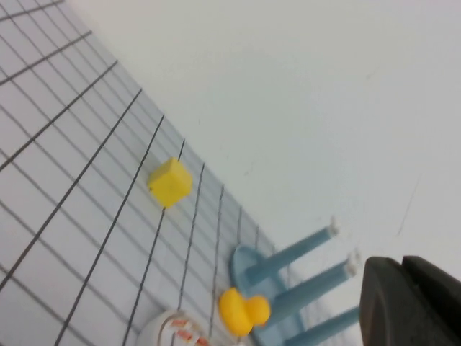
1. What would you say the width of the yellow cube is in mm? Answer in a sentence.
From the image, the width of the yellow cube is estimated at 47 millimetres.
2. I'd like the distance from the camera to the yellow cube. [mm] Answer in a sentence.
The camera sees the yellow cube at a depth of 476 millimetres.
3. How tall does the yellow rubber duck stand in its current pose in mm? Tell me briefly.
The yellow rubber duck stands 40 millimetres high.
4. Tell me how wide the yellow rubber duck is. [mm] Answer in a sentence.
A gripper closing on the yellow rubber duck needs an opening of about 50 millimetres.
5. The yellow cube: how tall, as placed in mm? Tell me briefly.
The yellow cube rises 37 millimetres from the table.
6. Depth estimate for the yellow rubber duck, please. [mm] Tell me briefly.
The depth at the yellow rubber duck is 463 millimetres.
